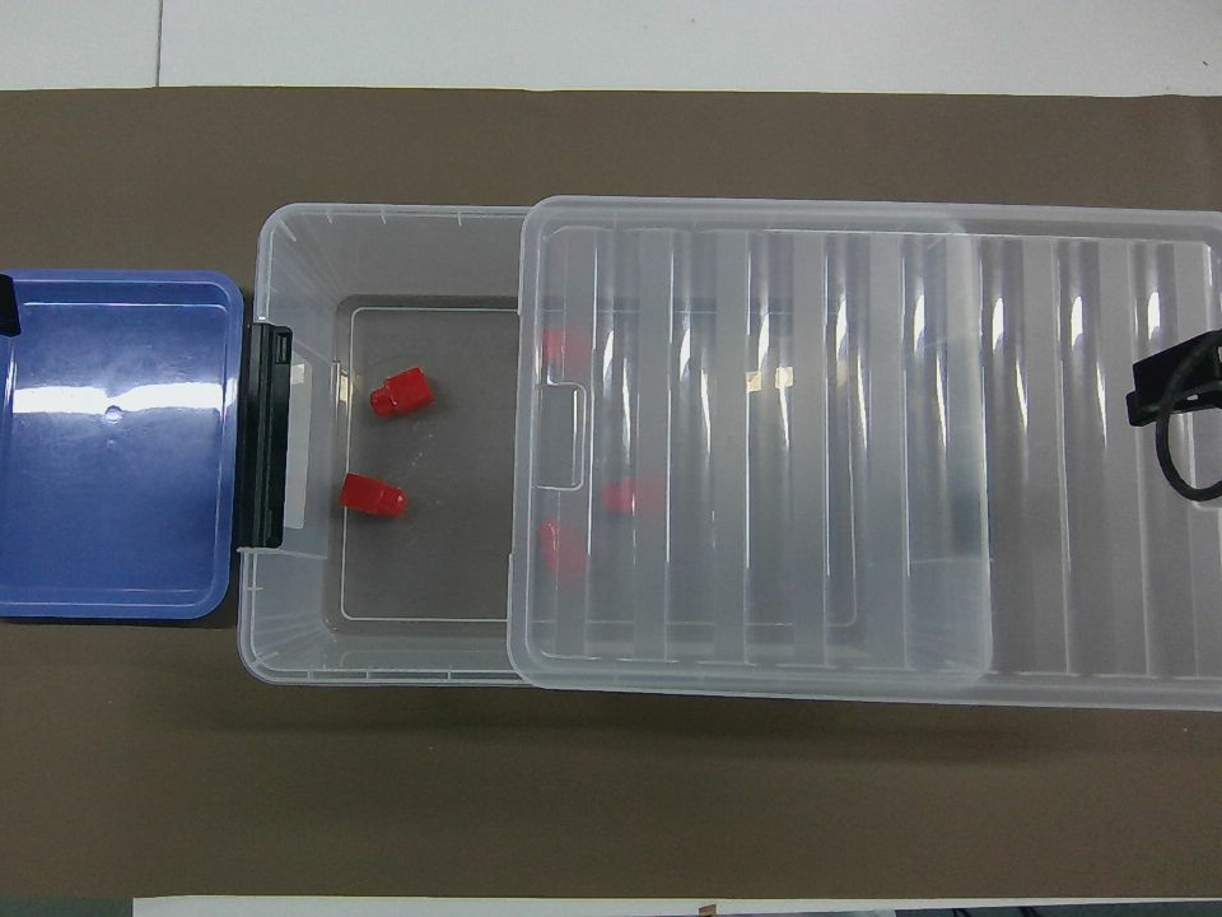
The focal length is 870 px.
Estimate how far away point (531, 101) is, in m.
0.89
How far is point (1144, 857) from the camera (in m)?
0.81
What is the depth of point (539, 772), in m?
0.82
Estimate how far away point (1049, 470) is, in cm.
67.5
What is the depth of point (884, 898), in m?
0.81
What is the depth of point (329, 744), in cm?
82.9
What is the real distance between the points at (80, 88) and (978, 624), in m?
0.98
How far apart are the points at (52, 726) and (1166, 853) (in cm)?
104.8
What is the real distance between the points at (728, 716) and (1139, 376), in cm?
47.2
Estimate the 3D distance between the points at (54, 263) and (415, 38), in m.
0.43
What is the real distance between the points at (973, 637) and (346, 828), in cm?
56.9
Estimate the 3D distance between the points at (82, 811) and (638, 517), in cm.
58.9
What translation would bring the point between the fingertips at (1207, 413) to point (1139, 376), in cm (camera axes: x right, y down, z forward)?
-7.5, -1.9, -4.6
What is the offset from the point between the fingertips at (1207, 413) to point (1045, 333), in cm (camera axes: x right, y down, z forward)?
-1.1, -7.2, 15.0
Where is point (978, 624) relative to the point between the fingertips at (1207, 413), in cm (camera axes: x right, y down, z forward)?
-7.9, 15.5, 12.1
